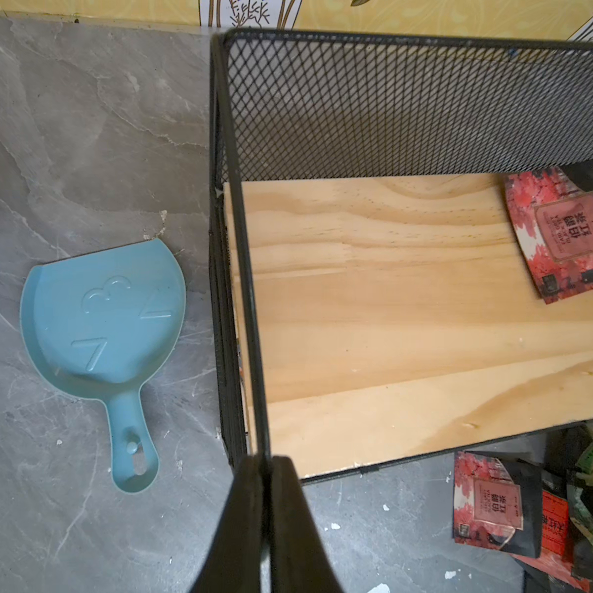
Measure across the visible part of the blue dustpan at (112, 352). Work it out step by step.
Physical span ≈ 20.5 cm
Opposite edges: (90, 254), (143, 488)
Span in pixels = √((143 − 90)² + (488 − 254)²) = 240 px
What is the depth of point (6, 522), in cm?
27.5
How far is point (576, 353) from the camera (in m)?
0.193
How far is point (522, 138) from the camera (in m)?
0.198
